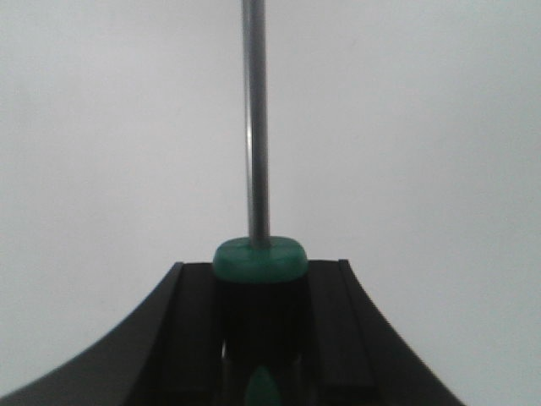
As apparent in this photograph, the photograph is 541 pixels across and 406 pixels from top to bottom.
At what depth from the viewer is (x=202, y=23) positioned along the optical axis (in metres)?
0.225

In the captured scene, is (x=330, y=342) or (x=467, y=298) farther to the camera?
(x=467, y=298)

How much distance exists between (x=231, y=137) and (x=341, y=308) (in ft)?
0.493

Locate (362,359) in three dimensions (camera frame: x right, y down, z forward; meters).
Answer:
(0.017, 0.030, 0.072)

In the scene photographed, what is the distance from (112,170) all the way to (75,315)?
76 mm

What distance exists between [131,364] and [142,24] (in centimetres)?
19.9

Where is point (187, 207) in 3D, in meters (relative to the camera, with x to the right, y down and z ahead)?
(-0.040, 0.012, 0.221)

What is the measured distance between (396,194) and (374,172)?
0.057 feet

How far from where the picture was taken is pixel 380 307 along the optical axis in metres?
0.226

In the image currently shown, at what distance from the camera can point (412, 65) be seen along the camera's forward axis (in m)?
0.233

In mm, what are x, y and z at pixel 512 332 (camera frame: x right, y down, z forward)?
(136, 81, 230)

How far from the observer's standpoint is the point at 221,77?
8.86 inches

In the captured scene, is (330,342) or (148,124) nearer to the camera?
(330,342)

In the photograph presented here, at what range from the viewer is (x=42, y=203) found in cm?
21.4

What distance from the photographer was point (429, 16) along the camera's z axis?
0.235 m

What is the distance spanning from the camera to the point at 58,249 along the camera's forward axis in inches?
8.40

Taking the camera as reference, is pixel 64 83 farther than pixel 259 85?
Yes

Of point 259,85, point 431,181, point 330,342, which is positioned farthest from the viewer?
point 431,181

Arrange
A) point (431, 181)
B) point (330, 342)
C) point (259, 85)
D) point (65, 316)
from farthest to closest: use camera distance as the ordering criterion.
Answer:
point (431, 181) → point (65, 316) → point (259, 85) → point (330, 342)

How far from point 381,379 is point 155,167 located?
176 mm

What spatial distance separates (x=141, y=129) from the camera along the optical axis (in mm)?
220

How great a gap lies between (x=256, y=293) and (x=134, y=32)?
0.583 feet

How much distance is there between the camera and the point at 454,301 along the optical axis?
0.229 metres
